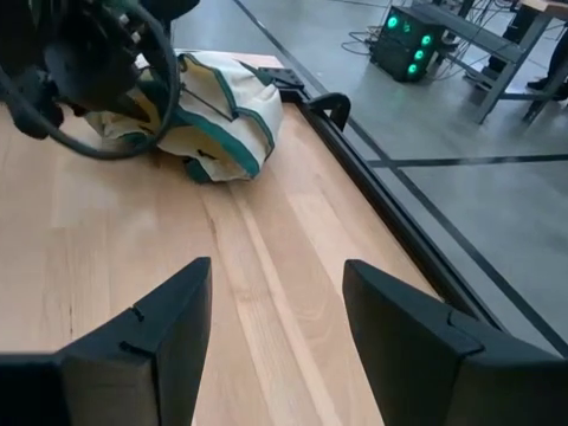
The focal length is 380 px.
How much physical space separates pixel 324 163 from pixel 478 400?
1.473 ft

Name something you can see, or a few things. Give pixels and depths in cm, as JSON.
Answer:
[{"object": "bag", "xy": [237, 121], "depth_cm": 39.6}]

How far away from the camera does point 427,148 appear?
2.55 m

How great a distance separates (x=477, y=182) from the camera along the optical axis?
7.729ft

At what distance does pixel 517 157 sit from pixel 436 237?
133.4cm

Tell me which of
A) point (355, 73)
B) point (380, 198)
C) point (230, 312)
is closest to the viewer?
point (230, 312)

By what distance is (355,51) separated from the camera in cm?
376.3

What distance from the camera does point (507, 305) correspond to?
1.65 metres

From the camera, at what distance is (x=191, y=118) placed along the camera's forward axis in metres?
0.38

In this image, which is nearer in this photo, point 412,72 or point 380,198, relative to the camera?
point 380,198

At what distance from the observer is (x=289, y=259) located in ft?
1.17

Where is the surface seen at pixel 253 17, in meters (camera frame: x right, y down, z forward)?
(-0.316, -1.998, 3.871)

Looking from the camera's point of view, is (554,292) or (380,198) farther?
(554,292)

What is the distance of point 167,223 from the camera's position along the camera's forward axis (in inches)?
13.87

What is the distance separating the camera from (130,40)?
0.26m

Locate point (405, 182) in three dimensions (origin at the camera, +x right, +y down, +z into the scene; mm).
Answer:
(654, -166, 2170)

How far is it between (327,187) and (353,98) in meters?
2.60

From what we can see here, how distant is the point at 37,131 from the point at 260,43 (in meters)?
3.35
